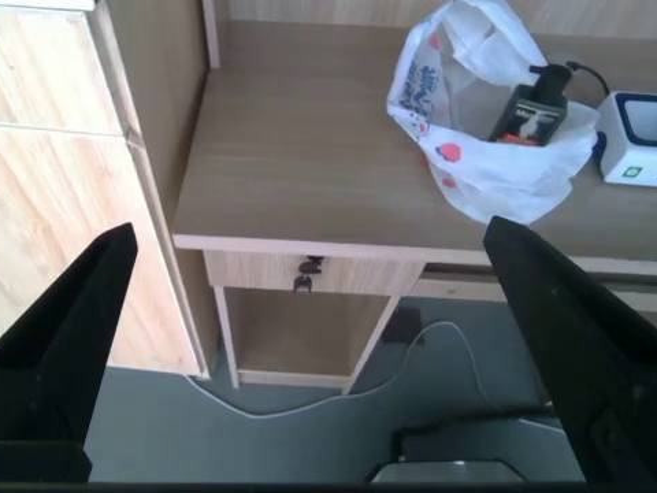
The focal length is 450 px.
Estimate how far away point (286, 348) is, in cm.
108.9
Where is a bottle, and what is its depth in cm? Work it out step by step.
Location: (535, 110)
Edge pixels: (512, 94), (561, 121)
Span in the image = √((561 - 512)² + (121 - 94)²) = 56 px
Physical span ≈ 6.6 cm
Depth = focal length × physical span / span in the image = 450 × 6.6 / 56 = 53.0 cm
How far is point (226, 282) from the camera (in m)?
0.653
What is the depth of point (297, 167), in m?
0.599
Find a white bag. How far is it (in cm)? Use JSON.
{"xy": [468, 54], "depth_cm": 64.6}
